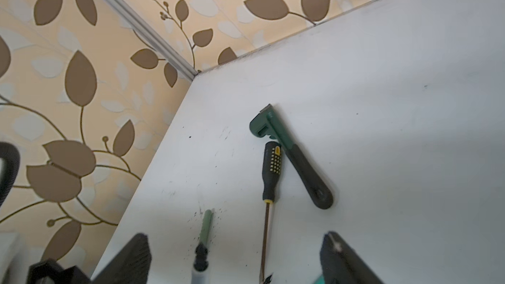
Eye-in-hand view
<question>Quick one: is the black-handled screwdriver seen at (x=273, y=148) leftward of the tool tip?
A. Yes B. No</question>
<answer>B.</answer>
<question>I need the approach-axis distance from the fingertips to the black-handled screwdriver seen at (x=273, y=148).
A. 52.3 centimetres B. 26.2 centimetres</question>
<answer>B.</answer>
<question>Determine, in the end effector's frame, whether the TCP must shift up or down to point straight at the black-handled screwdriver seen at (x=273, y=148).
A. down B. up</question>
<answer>A.</answer>
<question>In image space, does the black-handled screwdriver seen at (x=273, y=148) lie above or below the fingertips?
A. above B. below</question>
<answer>A.</answer>
